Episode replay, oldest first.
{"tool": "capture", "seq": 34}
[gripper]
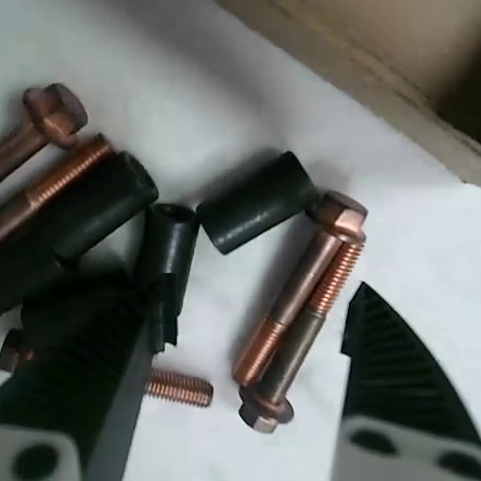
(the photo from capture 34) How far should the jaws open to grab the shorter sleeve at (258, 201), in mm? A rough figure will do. 17 millimeters
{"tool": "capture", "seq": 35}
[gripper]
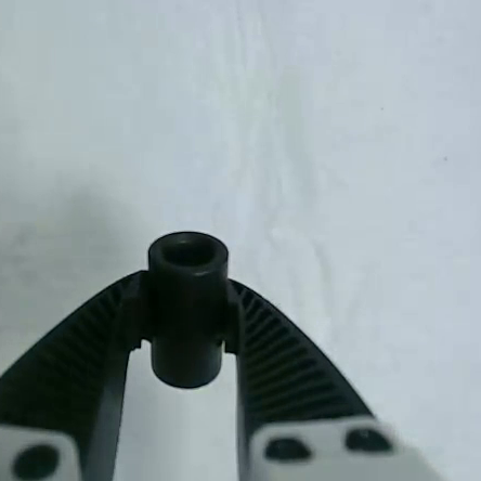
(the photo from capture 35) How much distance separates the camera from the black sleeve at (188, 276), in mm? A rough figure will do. 120 millimeters
